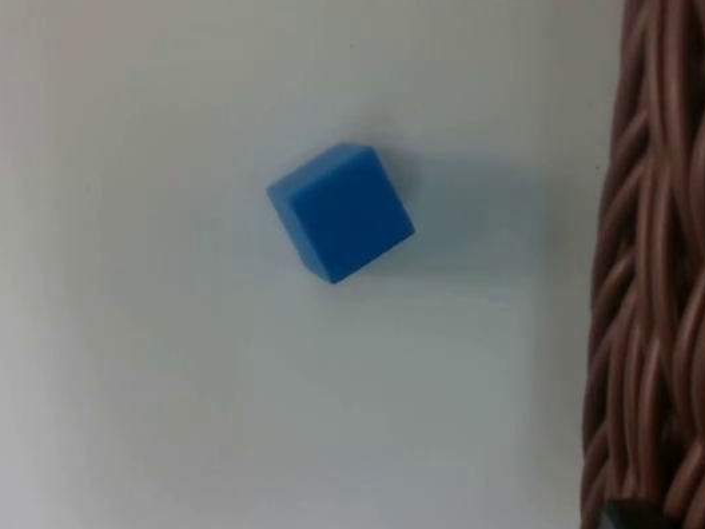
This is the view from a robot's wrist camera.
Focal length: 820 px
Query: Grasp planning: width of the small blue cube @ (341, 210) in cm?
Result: Approx. 3.5 cm.
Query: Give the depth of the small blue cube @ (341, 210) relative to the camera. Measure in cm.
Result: Approx. 23.7 cm.
